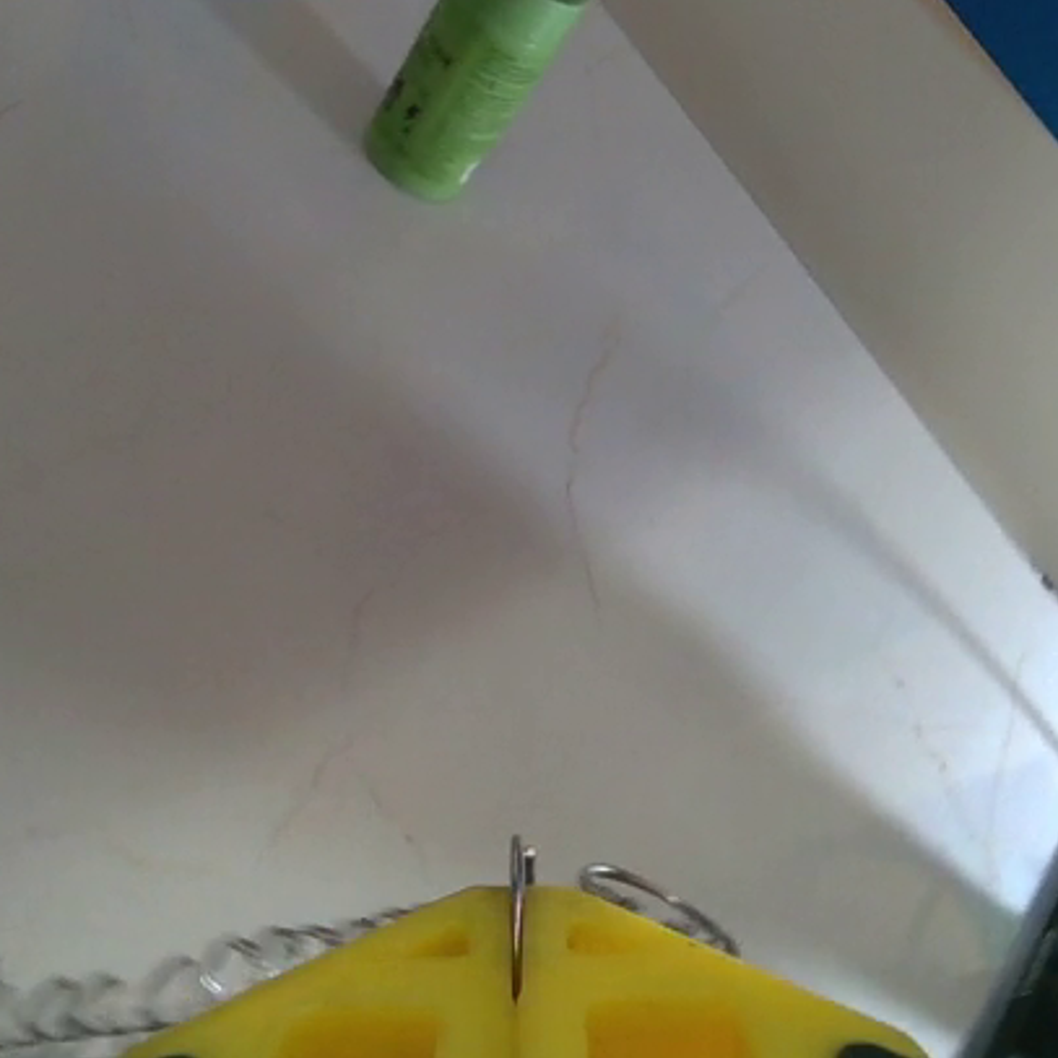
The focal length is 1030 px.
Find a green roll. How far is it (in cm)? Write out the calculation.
Location: (477, 40)
Edges: (419, 29), (528, 94)
Span in pixels = sqrt((528 - 419)**2 + (94 - 29)**2) = 127 px
Physical span ~ 5.1 cm
Distance from the camera = focal length * physical span / span in pixels = 1030 * 5.1 / 127 = 41.4 cm
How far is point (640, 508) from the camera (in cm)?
43.9
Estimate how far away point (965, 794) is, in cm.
46.6
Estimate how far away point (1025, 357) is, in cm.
63.8
